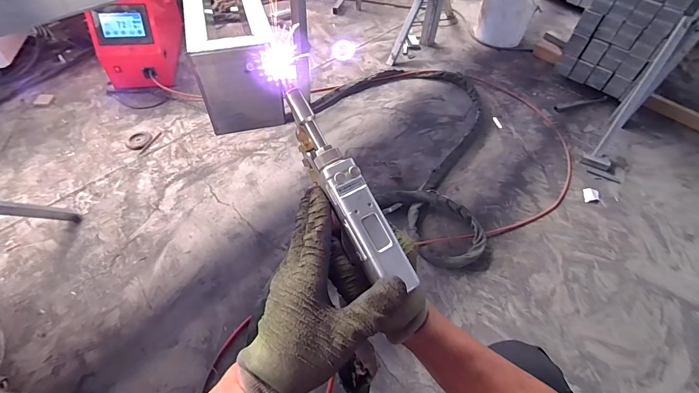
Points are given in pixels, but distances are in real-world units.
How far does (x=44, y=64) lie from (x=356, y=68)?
1491 mm

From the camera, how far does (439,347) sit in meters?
0.370

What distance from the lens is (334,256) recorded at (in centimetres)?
36.2

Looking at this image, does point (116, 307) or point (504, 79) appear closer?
point (116, 307)

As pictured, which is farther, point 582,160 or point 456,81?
point 456,81

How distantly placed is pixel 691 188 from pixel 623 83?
0.536 m

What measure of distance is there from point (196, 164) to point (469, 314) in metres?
1.096

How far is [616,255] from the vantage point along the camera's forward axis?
1191mm

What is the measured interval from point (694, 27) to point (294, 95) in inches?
66.02

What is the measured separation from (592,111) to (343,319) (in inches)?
75.87

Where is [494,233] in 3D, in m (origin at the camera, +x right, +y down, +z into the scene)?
(0.508, 0.128, 1.225)

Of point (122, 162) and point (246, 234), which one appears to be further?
point (122, 162)

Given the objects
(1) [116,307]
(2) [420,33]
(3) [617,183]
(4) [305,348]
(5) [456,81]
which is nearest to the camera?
(4) [305,348]

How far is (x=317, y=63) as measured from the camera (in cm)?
180.1

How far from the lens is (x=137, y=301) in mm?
1015

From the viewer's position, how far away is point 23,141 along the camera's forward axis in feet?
4.502

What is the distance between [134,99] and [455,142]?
1397 millimetres

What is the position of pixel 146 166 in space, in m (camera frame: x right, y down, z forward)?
(-0.760, -0.111, 1.310)

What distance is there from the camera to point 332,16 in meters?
2.089

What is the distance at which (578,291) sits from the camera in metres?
1.092

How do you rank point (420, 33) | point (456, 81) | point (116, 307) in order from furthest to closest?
1. point (420, 33)
2. point (456, 81)
3. point (116, 307)

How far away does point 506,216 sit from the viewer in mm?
1274

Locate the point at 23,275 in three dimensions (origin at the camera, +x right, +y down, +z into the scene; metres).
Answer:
(-0.972, 0.234, 1.041)
